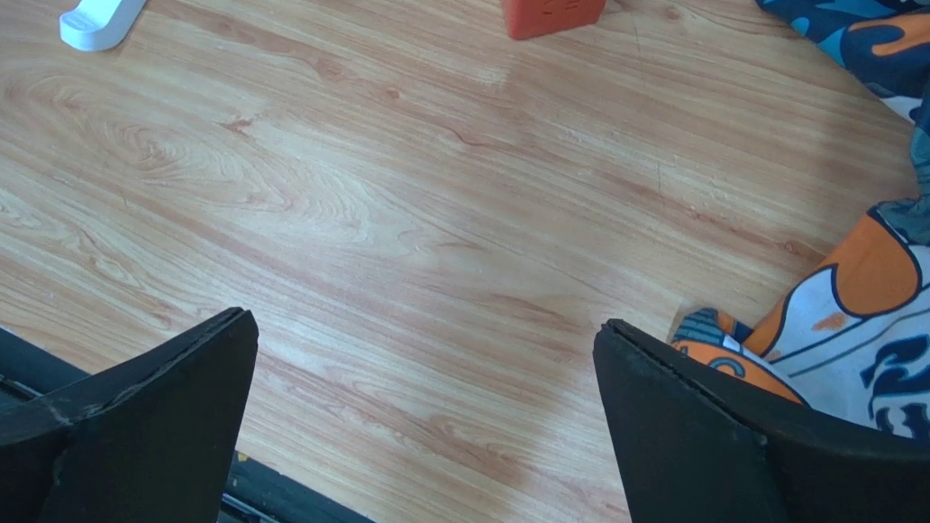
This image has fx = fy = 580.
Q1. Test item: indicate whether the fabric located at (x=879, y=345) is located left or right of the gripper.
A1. Hmm, right.

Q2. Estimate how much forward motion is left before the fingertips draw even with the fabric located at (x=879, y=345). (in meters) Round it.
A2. Something like 0.07 meters.

